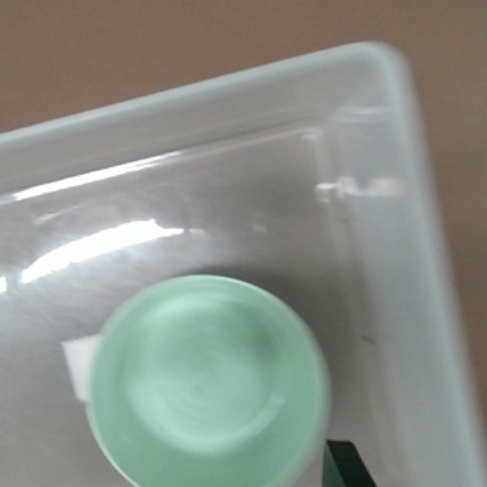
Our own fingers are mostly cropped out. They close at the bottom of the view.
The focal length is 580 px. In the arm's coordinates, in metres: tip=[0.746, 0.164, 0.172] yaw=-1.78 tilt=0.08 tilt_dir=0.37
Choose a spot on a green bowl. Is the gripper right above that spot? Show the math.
Green bowl: pixel (208, 392)
Going straight down, the gripper lands at: (193, 358)
Gap right in the picture ≈ 0.008 m
Gap up in the picture ≈ -0.021 m
Picture right, in the arm's axes = (cos(yaw), sin(yaw)) = (cos(-1.78), sin(-1.78)) = (-0.208, -0.978)
Picture up, in the arm's axes = (-sin(yaw), cos(yaw)) = (0.978, -0.208)
Move = gap right * picture right + gap up * picture up = 0.008 * (-0.208, -0.978) + (-0.021) * (0.978, -0.208) = (-0.022, -0.003) m
New position = tip + move = (0.746, 0.164) + (-0.022, -0.003) = (0.724, 0.161) m
Length of the move = sqrt((-0.022)^2 + (-0.003)^2) = 0.022 m
Lined up (within 0.02 m)? 0.022 >= 0.02, so no
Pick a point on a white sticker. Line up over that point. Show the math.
White sticker: pixel (76, 366)
Going straight down, the gripper lands at: (193, 358)
Gap right in the picture ≈ -0.069 m
Gap up in the picture ≈ -0.004 m
Picture right, in the arm's axes = (cos(yaw), sin(yaw)) = (cos(-1.78), sin(-1.78)) = (-0.208, -0.978)
Picture up, in the arm's axes = (-sin(yaw), cos(yaw)) = (0.978, -0.208)
Move = gap right * picture right + gap up * picture up = -0.069 * (-0.208, -0.978) + (-0.004) * (0.978, -0.208) = (0.010, 0.068) m
New position = tip + move = (0.746, 0.164) + (0.010, 0.068) = (0.756, 0.232) m
Length of the move = sqrt(0.010^2 + 0.068^2) = 0.069 m
Lined up before moving (within 0.02 m)? 0.069 >= 0.02, so no
